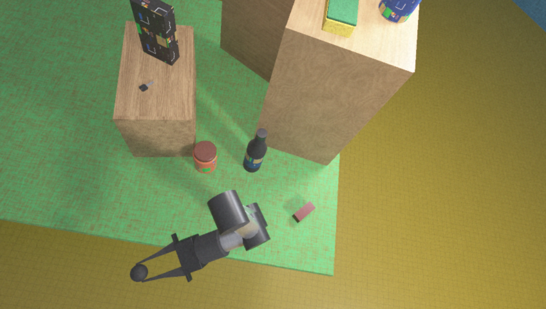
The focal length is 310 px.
Which has the lower depth value, the jar at 205,156 or the ball at 138,273? Answer in JSON. -> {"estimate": "ball"}
Estimate how far from the lens the block at 303,212 is. Use meters. Answer in JSON. -> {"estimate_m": 0.981}
Between the jar at 205,156 and the ball at 138,273, how far is it in meters? Answer in JSON. -> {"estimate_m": 0.355}
What is the distance between the camera and the bottle at 255,151 in meters? Answer in JSON. -> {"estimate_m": 0.896}
